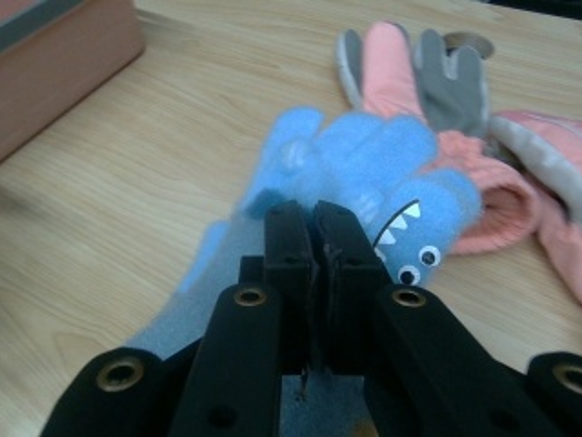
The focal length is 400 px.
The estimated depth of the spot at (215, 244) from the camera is 245mm.
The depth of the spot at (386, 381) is 68mm.
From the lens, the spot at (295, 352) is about 76mm away.
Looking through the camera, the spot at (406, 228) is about 103mm away.
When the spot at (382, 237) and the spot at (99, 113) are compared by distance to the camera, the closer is the spot at (382, 237).
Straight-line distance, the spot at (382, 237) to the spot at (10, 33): 303mm.
